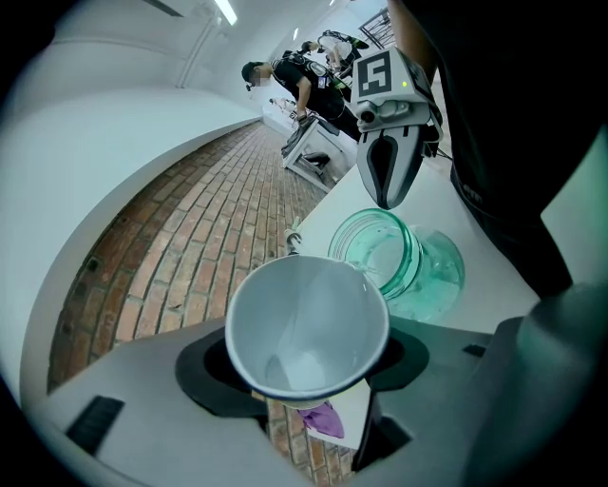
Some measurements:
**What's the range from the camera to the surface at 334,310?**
About 93 mm.

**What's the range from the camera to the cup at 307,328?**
About 95 mm.

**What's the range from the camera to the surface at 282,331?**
About 93 mm.

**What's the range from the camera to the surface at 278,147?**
About 2009 mm.

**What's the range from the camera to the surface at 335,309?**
About 93 mm.

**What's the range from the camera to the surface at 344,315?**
About 89 mm.

